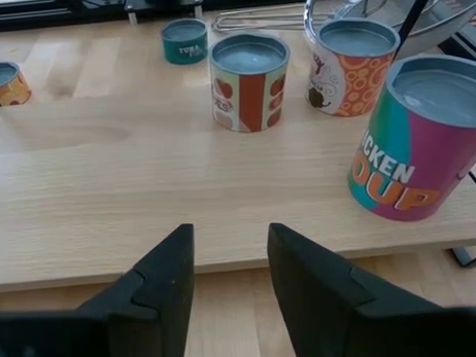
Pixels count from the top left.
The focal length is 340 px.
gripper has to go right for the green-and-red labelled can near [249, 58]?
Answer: Yes.
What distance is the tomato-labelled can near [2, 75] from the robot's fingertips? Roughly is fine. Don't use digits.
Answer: Forty-three centimetres.
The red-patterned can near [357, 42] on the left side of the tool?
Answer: No.
